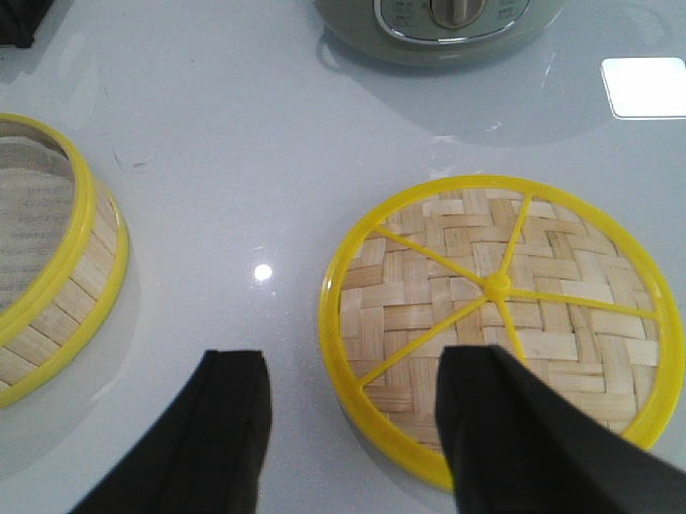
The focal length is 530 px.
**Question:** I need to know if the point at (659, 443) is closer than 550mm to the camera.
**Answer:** yes

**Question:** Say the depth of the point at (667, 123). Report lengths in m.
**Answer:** Approximately 0.440m.

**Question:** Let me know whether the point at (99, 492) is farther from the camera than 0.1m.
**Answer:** no

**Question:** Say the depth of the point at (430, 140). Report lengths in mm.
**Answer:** I'd say 452mm.

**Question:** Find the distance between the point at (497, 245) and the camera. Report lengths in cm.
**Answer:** It's about 34.7cm away.

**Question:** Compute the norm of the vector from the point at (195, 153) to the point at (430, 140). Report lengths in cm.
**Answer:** 20.5cm

